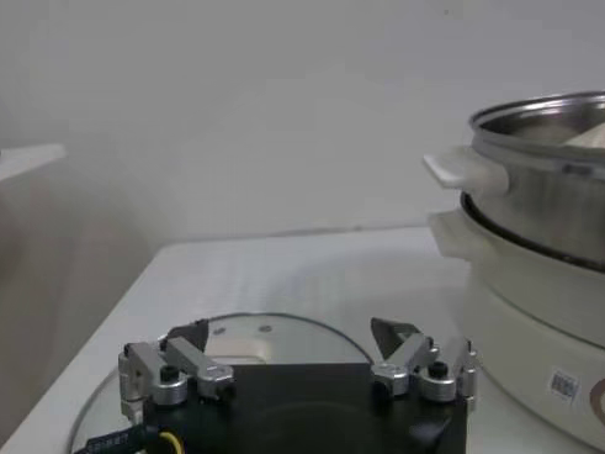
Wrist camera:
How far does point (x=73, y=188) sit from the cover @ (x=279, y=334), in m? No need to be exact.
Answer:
0.50
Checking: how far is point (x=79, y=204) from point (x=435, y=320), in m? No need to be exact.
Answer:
0.63
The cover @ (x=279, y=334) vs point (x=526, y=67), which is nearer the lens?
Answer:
cover @ (x=279, y=334)
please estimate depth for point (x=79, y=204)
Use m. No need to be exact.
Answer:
0.71
